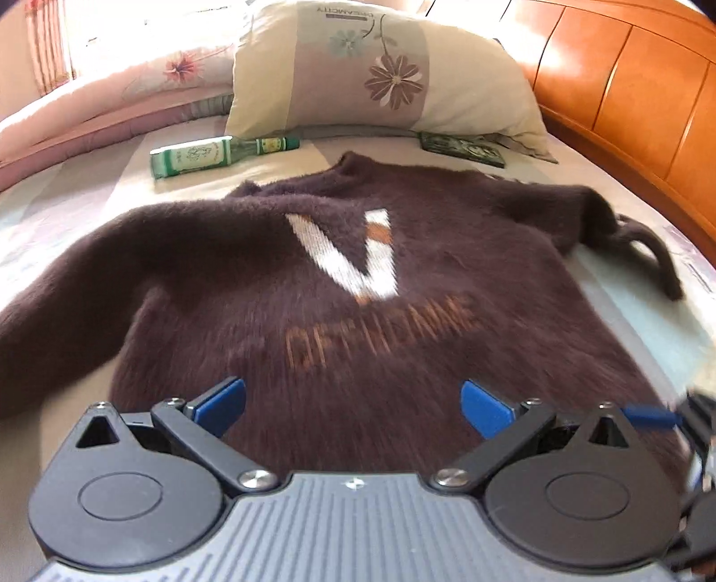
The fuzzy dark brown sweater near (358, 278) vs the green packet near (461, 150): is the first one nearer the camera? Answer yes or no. yes
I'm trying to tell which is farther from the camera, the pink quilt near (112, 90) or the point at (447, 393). the pink quilt near (112, 90)
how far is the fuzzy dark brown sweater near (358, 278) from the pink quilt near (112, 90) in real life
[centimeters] roughly 69.6 cm
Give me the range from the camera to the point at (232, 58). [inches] roughly 20.6 in
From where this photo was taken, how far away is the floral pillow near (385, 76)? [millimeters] roughly 466 mm
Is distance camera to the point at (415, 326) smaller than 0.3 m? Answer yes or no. yes
